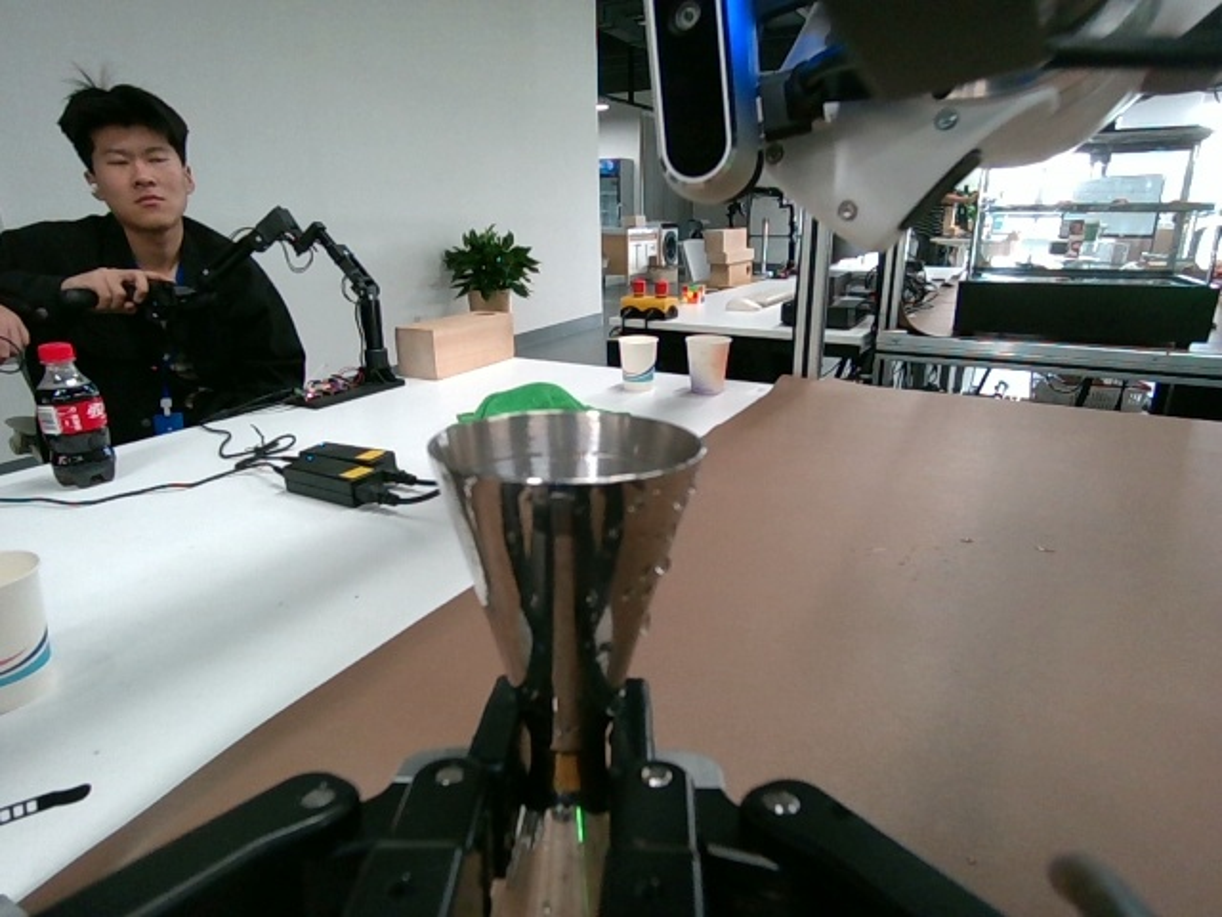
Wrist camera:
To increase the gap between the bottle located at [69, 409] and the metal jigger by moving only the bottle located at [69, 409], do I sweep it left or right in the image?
left
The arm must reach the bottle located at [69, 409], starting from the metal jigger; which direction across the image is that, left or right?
left
